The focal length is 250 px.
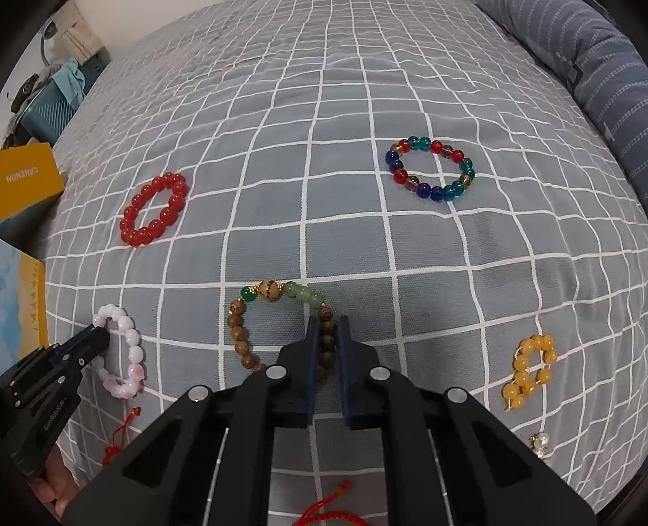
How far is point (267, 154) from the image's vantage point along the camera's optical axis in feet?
0.581

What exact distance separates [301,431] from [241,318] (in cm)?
7.0

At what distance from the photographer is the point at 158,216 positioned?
16.8cm

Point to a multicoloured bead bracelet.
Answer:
(430, 168)

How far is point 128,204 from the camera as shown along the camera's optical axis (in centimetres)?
18.1

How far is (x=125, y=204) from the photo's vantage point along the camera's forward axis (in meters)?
0.181

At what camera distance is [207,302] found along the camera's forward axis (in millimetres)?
135

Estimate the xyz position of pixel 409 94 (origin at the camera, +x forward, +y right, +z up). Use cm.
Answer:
(20.4, 8.1, 17.5)

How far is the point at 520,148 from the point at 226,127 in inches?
11.27

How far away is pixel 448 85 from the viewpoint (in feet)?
0.702

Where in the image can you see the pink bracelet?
(132, 352)

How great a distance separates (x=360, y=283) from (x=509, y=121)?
0.246 metres

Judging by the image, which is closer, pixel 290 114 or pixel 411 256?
pixel 411 256

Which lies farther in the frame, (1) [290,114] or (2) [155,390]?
(1) [290,114]

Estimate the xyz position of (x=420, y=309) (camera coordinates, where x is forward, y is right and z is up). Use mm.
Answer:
(126, 48, -25)

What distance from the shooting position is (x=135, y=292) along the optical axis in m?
0.142

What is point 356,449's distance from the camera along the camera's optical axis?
0.103 metres

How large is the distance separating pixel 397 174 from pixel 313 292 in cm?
9.5

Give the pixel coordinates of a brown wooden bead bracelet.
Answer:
[239, 336]

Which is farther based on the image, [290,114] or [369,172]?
[290,114]
